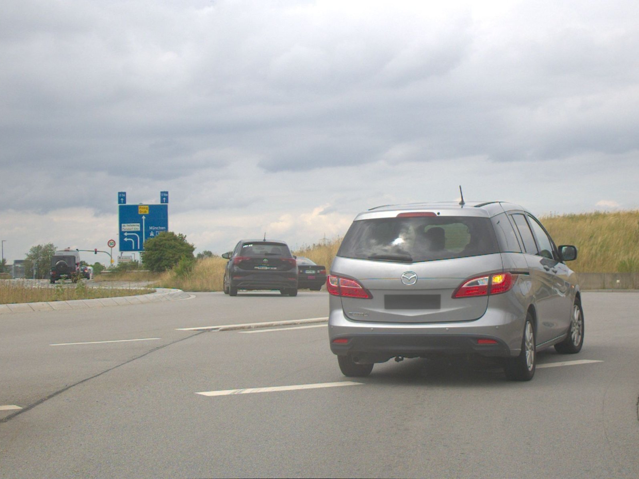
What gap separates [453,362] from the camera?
38.4 ft

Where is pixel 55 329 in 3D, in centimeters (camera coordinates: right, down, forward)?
(-385, 130, 1992)

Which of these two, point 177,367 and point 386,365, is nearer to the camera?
point 386,365

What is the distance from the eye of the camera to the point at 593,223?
6126 centimetres

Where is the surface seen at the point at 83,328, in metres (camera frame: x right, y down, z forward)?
(-3.44, 1.29, 19.90)

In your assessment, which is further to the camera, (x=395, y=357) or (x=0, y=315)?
(x=0, y=315)

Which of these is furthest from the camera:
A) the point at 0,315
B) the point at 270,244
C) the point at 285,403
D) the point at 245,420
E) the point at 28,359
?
the point at 270,244

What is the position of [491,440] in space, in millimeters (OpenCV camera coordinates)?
(1143, 1329, 9135)

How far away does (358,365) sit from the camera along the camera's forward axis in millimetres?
11761

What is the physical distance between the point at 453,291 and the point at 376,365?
998mm

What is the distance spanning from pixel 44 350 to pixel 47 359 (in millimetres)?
1024

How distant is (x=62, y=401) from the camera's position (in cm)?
1096

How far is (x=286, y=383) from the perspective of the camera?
12.1 m

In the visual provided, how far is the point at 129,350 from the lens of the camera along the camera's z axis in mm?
15795

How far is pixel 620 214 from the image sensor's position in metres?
61.5

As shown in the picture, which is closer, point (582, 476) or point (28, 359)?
point (582, 476)

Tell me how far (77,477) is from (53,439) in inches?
50.2

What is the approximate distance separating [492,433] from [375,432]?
804 mm

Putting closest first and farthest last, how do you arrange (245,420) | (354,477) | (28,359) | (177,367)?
(354,477) < (245,420) < (177,367) < (28,359)

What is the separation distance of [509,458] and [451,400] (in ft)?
8.53

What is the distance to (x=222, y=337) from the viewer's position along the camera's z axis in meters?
18.0

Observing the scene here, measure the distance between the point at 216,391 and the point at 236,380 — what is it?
638 millimetres

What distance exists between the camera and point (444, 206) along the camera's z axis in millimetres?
11710
